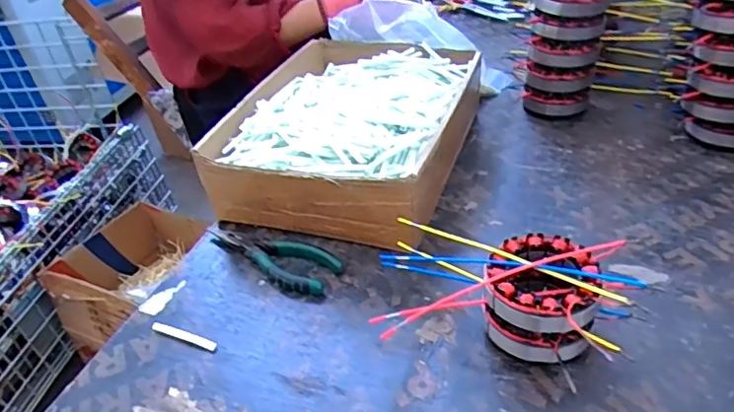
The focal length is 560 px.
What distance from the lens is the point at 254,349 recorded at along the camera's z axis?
47.6 centimetres

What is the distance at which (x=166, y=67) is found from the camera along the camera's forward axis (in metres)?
1.05

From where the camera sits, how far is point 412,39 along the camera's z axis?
2.487 ft

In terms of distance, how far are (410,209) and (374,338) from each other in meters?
0.12

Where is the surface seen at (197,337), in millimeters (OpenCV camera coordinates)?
(-146, 114, 482)

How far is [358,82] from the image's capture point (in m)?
0.69

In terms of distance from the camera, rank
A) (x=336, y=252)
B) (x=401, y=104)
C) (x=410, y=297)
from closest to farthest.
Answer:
(x=410, y=297) → (x=336, y=252) → (x=401, y=104)

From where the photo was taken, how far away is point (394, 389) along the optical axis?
1.399ft

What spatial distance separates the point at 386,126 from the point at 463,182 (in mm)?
114

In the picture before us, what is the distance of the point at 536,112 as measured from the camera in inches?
29.37

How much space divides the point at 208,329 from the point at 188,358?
0.03m

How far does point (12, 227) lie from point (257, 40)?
615 mm

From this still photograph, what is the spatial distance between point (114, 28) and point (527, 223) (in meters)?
0.94

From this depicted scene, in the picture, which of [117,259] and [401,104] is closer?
[401,104]

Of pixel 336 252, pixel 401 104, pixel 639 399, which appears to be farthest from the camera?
pixel 401 104

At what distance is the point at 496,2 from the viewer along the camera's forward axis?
1094mm

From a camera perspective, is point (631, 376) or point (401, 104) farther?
point (401, 104)

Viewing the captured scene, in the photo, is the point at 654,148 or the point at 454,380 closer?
the point at 454,380

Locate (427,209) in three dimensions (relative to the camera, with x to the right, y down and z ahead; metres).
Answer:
(0.063, 0.004, 0.582)

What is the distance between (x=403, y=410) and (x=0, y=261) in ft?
2.78

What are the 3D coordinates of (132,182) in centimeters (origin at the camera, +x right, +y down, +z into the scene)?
(-53.7, -5.3, 128.1)

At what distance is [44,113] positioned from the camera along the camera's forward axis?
4.384 feet

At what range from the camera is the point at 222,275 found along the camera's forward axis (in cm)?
55.2
